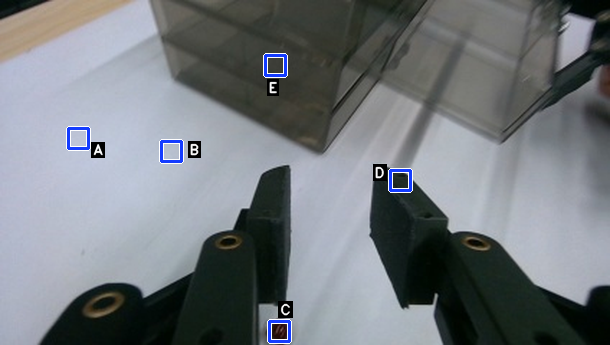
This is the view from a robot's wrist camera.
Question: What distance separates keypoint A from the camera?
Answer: around 199 mm

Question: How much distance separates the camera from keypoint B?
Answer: around 200 mm

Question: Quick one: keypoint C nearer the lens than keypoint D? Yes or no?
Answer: no

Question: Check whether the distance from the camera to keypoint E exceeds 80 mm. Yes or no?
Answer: yes

